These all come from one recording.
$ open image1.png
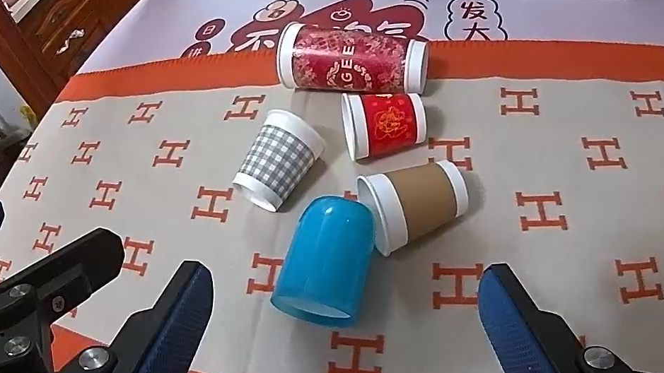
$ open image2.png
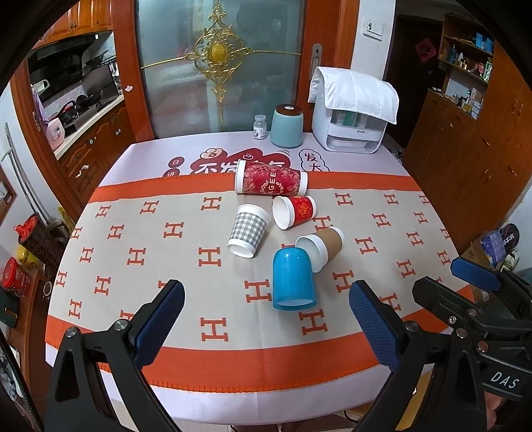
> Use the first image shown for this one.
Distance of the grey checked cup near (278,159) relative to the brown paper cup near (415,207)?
14.2 cm.
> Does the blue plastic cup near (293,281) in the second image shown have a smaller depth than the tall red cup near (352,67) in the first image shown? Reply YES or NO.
YES.
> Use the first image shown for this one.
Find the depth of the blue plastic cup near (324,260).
33.9 cm.
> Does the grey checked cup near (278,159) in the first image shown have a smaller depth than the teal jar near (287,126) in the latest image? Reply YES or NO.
YES.
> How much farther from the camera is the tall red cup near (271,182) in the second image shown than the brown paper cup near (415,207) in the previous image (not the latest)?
10.8 cm.
